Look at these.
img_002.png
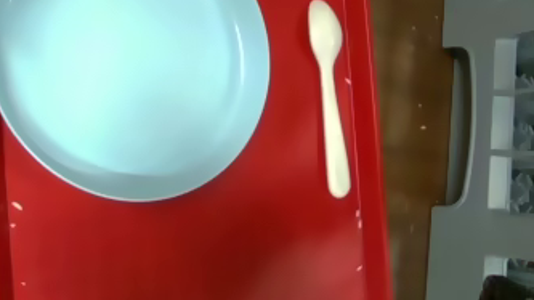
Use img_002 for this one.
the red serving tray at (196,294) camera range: 35 cm
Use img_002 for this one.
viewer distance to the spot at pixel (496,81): 46 cm
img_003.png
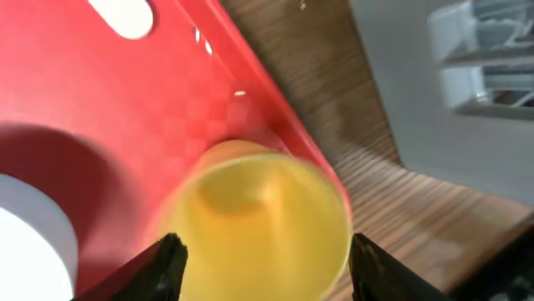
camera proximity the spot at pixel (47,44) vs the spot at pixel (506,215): The spot at pixel (47,44)
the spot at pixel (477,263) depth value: 29 cm
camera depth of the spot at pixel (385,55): 17 cm
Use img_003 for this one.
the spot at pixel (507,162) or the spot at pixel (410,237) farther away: The spot at pixel (410,237)
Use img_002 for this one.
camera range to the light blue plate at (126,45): 32 cm
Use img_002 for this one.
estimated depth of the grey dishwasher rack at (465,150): 49 cm
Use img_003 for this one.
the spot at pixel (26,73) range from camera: 13 cm
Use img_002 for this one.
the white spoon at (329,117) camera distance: 42 cm
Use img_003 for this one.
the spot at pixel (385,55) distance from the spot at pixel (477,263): 27 cm
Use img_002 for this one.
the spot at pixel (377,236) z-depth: 44 cm
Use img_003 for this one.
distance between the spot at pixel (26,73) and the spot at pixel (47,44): 2 cm
